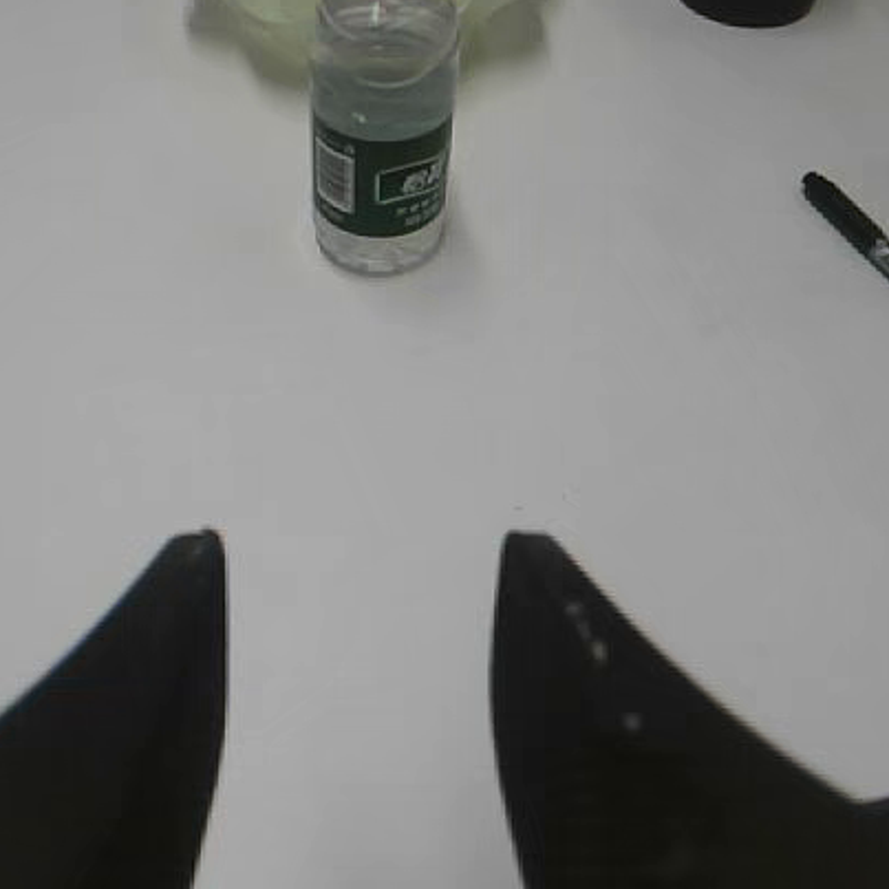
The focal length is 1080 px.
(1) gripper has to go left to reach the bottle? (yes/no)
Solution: No.
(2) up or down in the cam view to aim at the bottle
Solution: Up.
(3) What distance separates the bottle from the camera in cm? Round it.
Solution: 39 cm.
